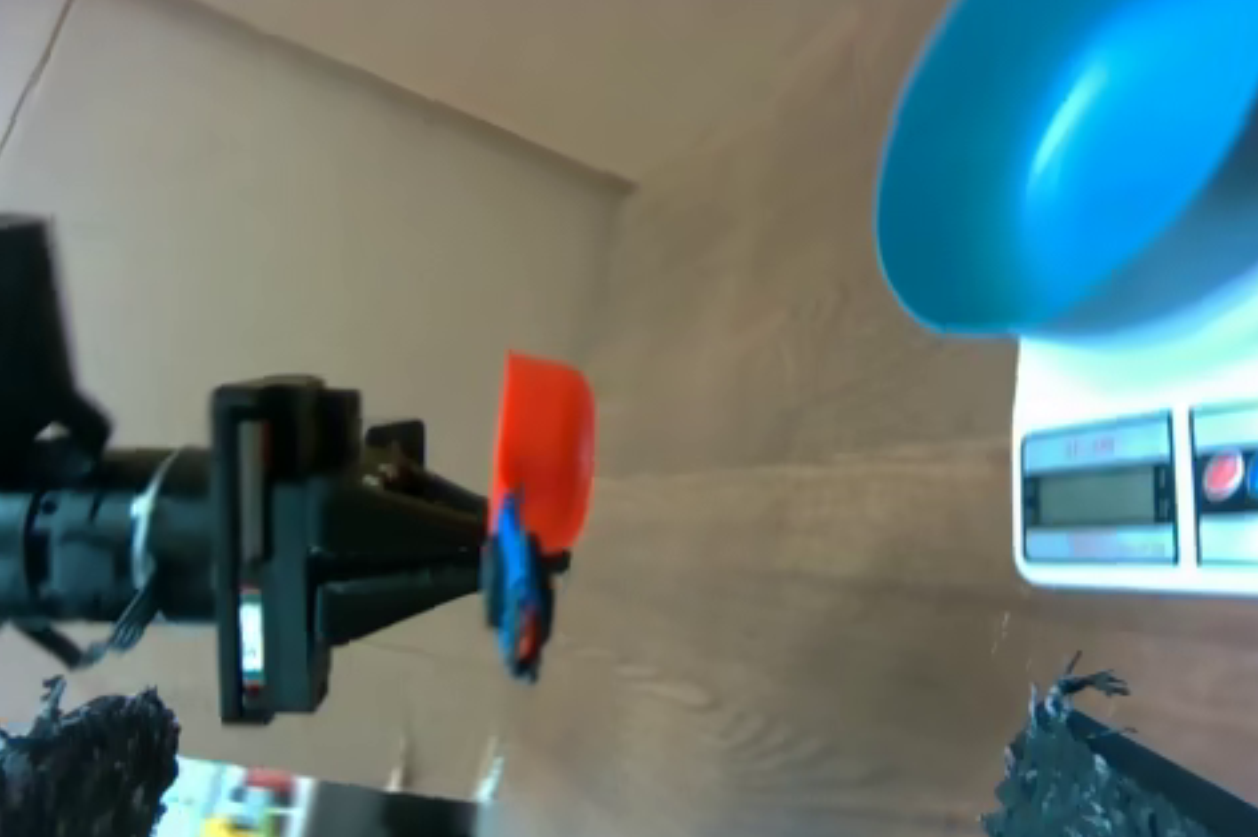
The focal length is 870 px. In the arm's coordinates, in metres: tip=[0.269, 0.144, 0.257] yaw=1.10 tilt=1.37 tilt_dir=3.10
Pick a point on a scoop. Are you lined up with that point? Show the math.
Scoop: at (545, 457)
Going straight down, the gripper lands: right of the picture
Gap right in the picture ≈ -0.097 m
Gap up in the picture ≈ 0.112 m
Picture right, in the arm's axes = (cos(yaw), sin(yaw)) = (cos(1.10), sin(1.10)) = (0.454, 0.891)
Picture up, in the arm's axes = (-sin(yaw), cos(yaw)) = (-0.891, 0.454)
Move = gap right * picture right + gap up * picture up = -0.097 * (0.454, 0.891) + 0.112 * (-0.891, 0.454) = (-0.144, -0.036) m
Goal = tip + move = (0.269, 0.144) + (-0.144, -0.036) = (0.125, 0.108) m
Distance to move = sqrt((-0.144)^2 + (-0.036)^2) = 0.148 m
Lined up (within 0.02 m)? 0.148 >= 0.02, so no
